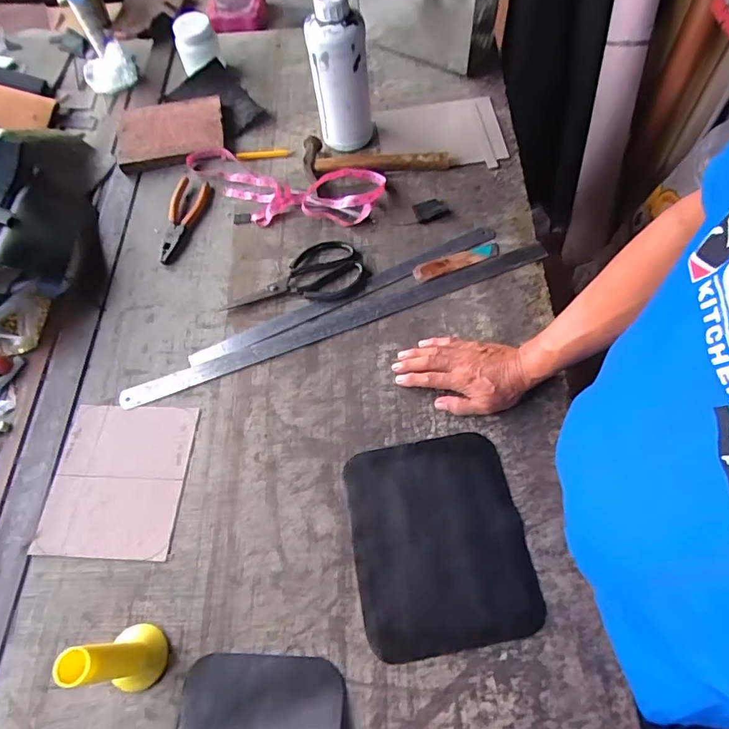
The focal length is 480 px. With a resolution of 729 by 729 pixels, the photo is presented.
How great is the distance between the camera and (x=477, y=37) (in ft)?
2.906

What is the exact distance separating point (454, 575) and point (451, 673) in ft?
0.302

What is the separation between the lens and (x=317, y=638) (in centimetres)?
50.2

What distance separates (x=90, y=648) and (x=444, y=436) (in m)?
0.416

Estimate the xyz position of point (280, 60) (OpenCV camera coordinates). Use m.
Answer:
(-0.168, -0.614, 0.996)

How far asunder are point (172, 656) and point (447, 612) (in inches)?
11.61

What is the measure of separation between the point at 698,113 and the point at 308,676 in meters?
2.012

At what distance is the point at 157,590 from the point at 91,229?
0.575 m

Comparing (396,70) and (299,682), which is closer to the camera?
(299,682)

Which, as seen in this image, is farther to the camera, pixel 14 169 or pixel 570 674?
pixel 14 169

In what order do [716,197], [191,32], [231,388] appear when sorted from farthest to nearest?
[191,32] → [231,388] → [716,197]

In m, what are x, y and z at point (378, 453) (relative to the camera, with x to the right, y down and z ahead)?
(0.017, 0.110, 0.590)

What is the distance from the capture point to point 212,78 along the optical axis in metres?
0.944

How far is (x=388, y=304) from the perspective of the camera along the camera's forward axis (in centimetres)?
69.4

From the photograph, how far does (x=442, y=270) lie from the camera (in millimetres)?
713

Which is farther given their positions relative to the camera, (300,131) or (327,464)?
(300,131)

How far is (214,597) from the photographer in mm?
532

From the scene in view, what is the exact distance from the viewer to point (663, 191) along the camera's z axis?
46.33 inches

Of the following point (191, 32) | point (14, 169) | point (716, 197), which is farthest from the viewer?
point (191, 32)

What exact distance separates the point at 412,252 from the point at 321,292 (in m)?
0.156

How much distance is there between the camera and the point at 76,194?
0.824 m

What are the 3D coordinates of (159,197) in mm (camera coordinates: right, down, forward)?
(-349, -285, 839)

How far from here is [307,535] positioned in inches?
21.78
